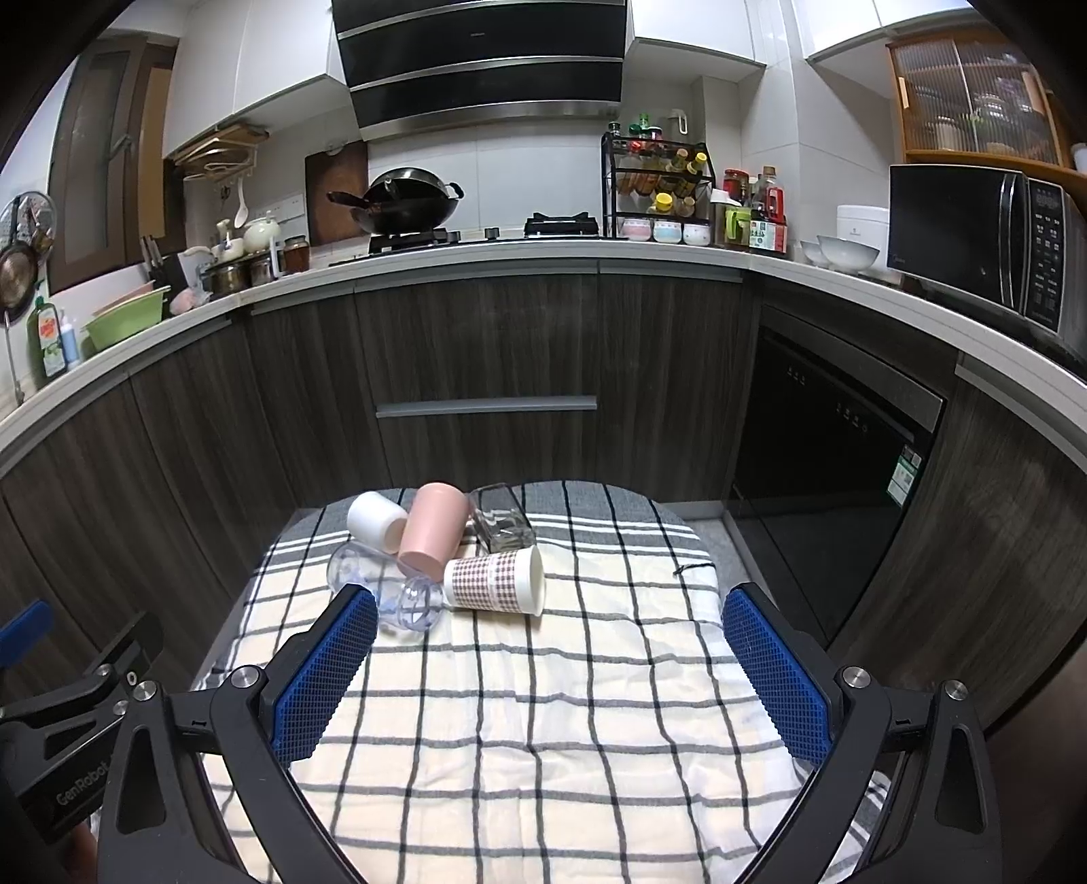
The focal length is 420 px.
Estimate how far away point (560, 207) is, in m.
1.264
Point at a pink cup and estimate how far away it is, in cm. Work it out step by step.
Location: (439, 508)
Opposite edges: (406, 521), (461, 539)
Size in the image = sqrt((461 - 406)^2 + (539 - 521)^2) = 58 px
Actual size: about 6.7 cm
Distance from the camera = focal length * actual size / size in the image = 420 * 6.7 / 58 = 48.5 cm
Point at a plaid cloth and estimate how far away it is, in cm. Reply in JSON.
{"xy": [598, 738], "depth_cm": 29.8}
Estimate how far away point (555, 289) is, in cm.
89.8
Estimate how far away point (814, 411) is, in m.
0.693
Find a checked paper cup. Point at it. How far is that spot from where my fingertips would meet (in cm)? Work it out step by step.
Where the fingertips would meet: at (553, 583), depth: about 12.9 cm
Checked paper cup: at (503, 581), depth: about 39.1 cm
Ahead = object depth - fingertip depth = 39.1 - 12.9 = 26.2 cm
Right of the fingertips: about -4.5 cm
Down from the fingertips: about 7.3 cm
Straight-line distance = sqrt(ahead^2 + right^2 + down^2) = sqrt(26.2^2 + (-4.5)^2 + 7.3^2) = 27.6 cm
